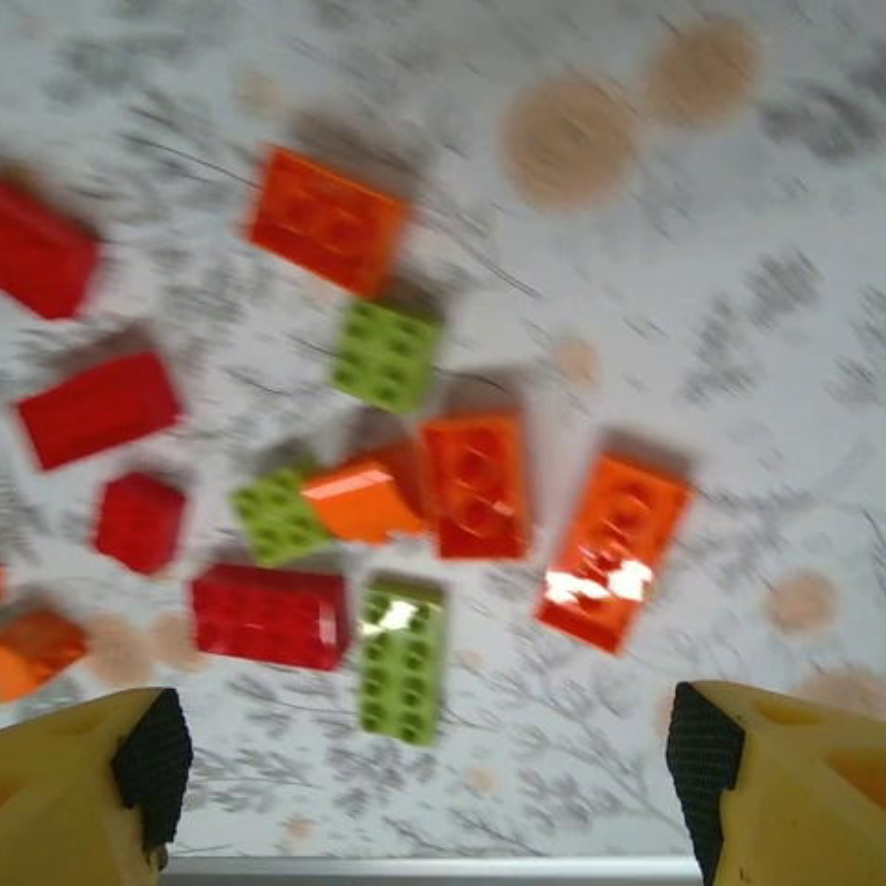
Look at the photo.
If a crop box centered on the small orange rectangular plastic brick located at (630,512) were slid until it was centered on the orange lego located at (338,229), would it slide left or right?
Left
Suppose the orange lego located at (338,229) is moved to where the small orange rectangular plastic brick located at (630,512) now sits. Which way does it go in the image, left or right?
Right
